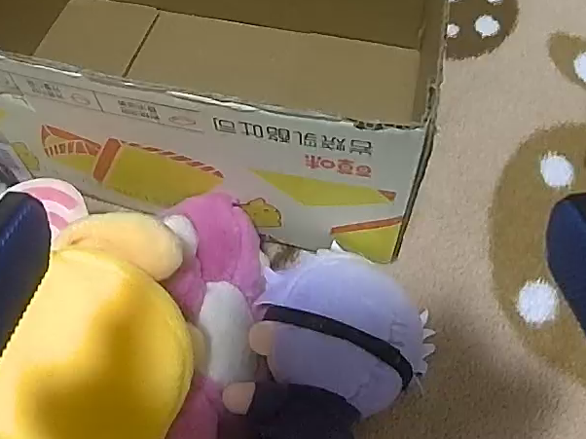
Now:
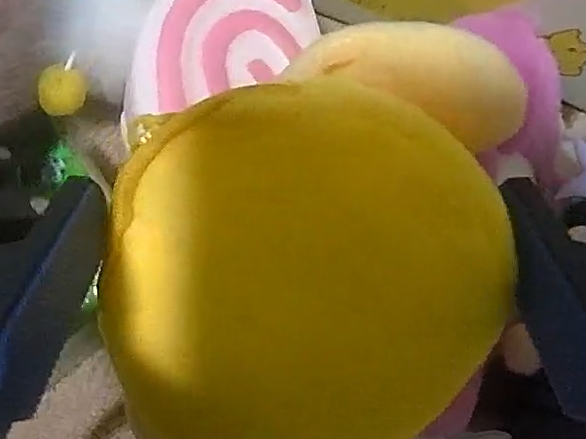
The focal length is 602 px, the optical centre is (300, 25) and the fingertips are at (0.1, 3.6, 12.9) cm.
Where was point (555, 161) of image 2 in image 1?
[254, 284]
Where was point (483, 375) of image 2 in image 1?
[213, 415]
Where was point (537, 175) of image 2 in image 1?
[243, 292]
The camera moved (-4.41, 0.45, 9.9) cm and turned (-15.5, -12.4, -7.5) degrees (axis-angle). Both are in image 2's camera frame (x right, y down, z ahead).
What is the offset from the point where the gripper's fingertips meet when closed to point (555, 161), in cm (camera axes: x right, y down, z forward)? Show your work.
In image 1: (254, 284)
Lens distortion: too large to triangulate
Depth ≈ 14.7 cm
Right of the camera ≈ 6.8 cm
Down from the camera ≈ 3.6 cm
From the fingertips = (right, down, depth) - fingertips = (6.8, 3.6, 14.7) - (0.1, 3.6, 12.9) = (6.7, 0.0, 1.8) cm
If I closed now, would that point be between the fingertips? no
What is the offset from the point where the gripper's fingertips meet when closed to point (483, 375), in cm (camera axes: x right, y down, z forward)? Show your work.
In image 1: (213, 415)
Lens distortion: too large to triangulate
Depth ≈ 11.6 cm
Right of the camera ≈ 4.2 cm
Down from the camera ≈ 8.0 cm
From the fingertips = (right, down, depth) - fingertips = (4.2, 8.0, 11.6) - (0.1, 3.6, 12.9) = (4.1, 4.4, -1.3) cm
If I closed now, would that point be between the fingertips? no
